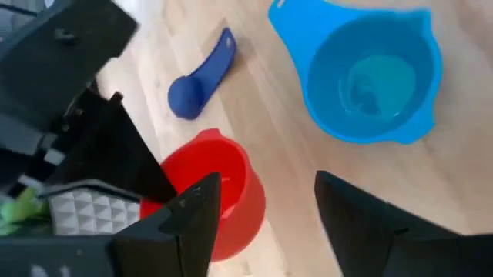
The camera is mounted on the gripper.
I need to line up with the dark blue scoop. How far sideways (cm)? 7.3 to the left
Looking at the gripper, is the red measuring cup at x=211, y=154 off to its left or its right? left
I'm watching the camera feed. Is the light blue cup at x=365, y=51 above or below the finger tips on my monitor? above
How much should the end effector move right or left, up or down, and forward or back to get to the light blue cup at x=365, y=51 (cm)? 6.3 to the right, 5.5 up, 6.9 forward
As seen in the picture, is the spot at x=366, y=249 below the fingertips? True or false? true
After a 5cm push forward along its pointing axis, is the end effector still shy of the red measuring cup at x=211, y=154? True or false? true
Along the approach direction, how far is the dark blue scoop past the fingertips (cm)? 18.8
